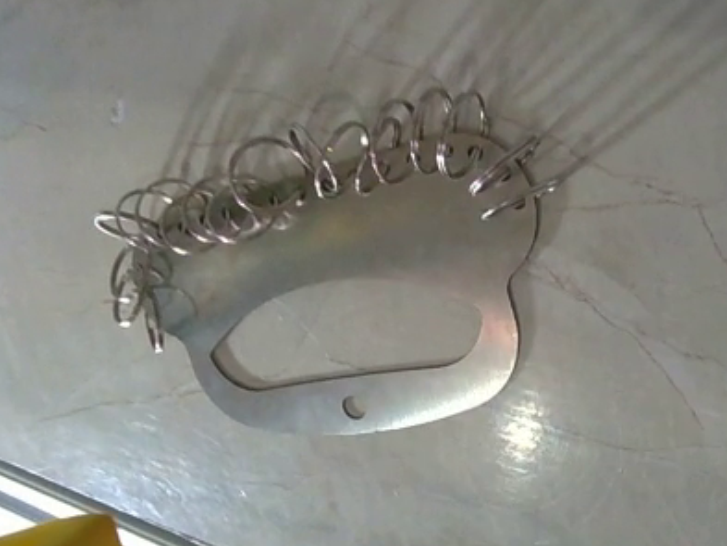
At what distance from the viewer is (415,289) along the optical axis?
21.5 cm

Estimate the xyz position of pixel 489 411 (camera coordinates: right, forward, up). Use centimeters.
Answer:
(3.7, 21.2, -4.1)

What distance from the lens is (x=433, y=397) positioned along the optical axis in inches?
8.66

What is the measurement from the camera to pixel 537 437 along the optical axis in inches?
8.08

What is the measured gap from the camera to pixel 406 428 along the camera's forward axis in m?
0.23

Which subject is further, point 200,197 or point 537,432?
point 200,197

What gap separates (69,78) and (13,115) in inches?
1.38

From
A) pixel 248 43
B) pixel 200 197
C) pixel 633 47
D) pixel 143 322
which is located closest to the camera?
pixel 633 47

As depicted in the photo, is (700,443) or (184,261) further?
(184,261)

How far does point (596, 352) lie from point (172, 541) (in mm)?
196

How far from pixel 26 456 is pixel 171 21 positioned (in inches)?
8.16

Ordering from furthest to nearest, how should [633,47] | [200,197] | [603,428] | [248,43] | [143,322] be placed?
1. [143,322]
2. [200,197]
3. [248,43]
4. [603,428]
5. [633,47]

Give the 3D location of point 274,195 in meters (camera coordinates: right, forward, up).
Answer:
(-0.027, 0.232, 0.024)

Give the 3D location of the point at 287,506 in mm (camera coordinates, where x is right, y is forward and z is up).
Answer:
(-26, 262, -83)

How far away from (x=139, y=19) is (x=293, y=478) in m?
0.16

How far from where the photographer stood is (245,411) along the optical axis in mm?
261

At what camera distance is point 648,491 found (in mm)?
192

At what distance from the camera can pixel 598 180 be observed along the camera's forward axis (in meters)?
0.18

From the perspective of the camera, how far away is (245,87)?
22.9cm

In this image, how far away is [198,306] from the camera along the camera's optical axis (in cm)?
26.0

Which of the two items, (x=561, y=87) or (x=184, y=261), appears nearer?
(x=561, y=87)

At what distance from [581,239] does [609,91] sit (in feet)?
0.12

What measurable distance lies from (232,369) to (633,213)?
0.15m
